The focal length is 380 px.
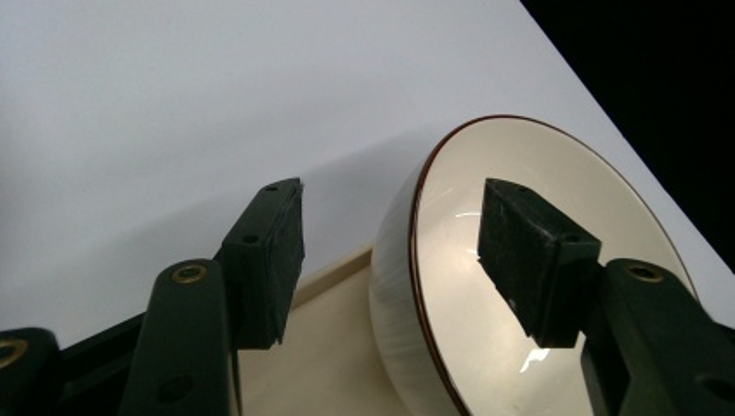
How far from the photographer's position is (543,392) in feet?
0.544

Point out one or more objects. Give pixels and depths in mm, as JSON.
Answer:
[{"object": "white bowl", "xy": [460, 304], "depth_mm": 168}]

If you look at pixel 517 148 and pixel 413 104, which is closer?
pixel 517 148

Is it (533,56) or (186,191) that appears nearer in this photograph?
(186,191)

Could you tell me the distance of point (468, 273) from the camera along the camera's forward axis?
17.6 centimetres

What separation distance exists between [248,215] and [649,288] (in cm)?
8.0

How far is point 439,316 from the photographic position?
16.1 centimetres

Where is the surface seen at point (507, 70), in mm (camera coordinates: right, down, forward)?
(97, -96, 261)

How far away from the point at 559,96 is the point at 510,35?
58 millimetres

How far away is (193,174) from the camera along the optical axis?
0.141 metres

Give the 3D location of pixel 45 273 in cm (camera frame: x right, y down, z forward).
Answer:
(-9.6, 1.9, 11.1)

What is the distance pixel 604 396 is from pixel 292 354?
3.76 inches

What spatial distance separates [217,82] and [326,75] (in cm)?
5.4

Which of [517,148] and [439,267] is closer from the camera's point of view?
[517,148]

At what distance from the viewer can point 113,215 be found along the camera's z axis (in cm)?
12.5

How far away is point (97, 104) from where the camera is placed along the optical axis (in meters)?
0.136

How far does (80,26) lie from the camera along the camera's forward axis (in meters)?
0.145

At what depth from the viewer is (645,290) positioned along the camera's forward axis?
6.4cm
